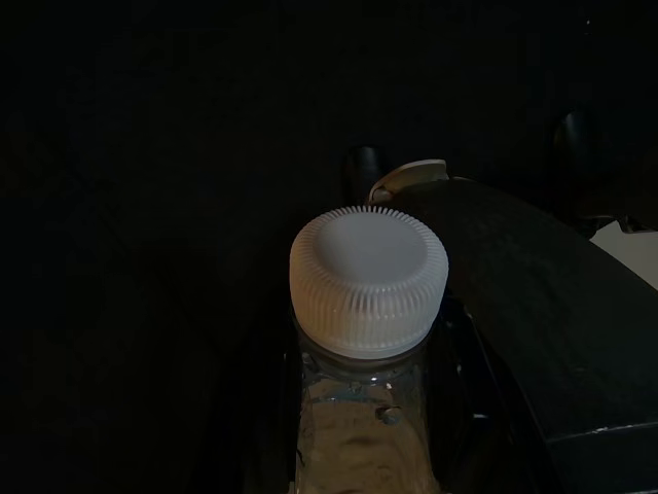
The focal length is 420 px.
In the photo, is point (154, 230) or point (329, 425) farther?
point (154, 230)

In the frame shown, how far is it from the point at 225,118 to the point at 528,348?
0.533 meters

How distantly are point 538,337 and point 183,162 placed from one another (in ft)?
1.793

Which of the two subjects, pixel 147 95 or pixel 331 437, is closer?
pixel 331 437

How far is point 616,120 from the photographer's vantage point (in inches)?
23.67

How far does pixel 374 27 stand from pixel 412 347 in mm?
560

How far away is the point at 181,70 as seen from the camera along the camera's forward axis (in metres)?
0.545

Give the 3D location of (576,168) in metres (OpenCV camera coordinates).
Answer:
(0.312, -0.099, 0.533)

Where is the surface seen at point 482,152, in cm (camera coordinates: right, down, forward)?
(21.3, -13.2, 59.5)

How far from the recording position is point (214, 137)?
22.36 inches

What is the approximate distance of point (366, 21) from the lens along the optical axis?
541 millimetres

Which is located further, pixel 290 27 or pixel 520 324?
pixel 290 27

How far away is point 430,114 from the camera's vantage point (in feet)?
1.903

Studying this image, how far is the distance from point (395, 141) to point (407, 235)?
0.533m

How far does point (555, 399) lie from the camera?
98 mm

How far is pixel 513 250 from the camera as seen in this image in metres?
0.136

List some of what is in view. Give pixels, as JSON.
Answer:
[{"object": "clear white-capped bottle", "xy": [368, 280]}]

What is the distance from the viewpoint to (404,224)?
8.3cm
